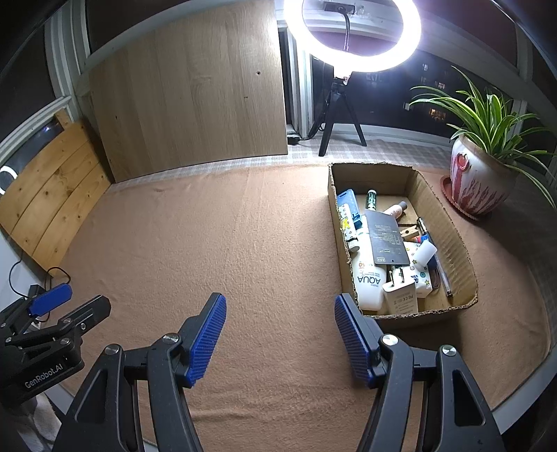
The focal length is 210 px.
Measured from the camera, point (188, 192) is 42 cm away.
In the depth comparison of point (276, 172) and point (184, 238), the closer one is point (184, 238).
For point (450, 214) versus point (177, 351), closer to the camera is point (177, 351).
From the lens, point (297, 111) is about 49 cm away.
